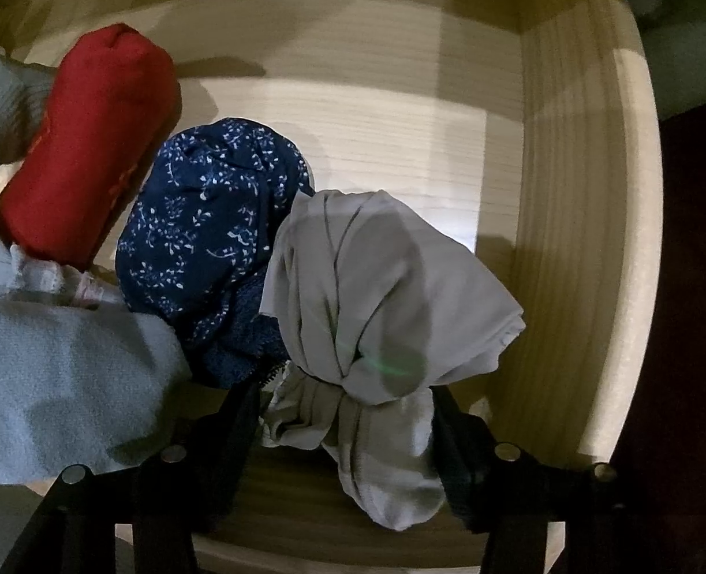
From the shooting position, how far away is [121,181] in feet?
0.448

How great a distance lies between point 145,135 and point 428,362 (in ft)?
0.500

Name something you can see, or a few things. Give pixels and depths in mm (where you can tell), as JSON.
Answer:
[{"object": "wooden drawer", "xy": [569, 189]}, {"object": "red roll", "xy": [94, 143], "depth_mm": 113}]

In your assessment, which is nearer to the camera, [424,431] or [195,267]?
[424,431]

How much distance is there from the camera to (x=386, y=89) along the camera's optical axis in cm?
15.1

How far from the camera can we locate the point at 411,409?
0.331 feet

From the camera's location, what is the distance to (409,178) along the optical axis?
6.05 inches

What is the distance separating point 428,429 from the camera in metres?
0.098

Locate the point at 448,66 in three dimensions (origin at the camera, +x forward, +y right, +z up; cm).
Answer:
(15.0, 4.9, 11.0)

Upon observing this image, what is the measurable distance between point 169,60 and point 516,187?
173 millimetres

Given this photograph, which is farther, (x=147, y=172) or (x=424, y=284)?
(x=147, y=172)

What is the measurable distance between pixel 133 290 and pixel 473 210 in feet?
0.498

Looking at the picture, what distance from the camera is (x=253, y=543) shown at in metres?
0.093

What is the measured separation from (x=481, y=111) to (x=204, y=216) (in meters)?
0.135

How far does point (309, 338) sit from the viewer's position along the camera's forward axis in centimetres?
11.0

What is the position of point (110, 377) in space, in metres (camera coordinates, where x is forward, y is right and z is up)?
(0.101, -0.084, -0.032)

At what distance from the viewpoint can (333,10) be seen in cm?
14.8

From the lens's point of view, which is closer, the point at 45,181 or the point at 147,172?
the point at 45,181
